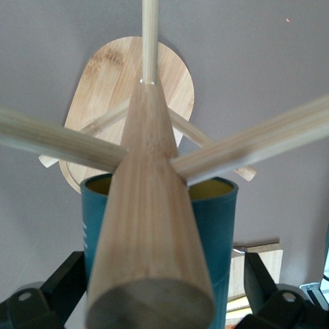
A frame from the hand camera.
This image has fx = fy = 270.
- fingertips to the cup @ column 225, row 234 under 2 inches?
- no
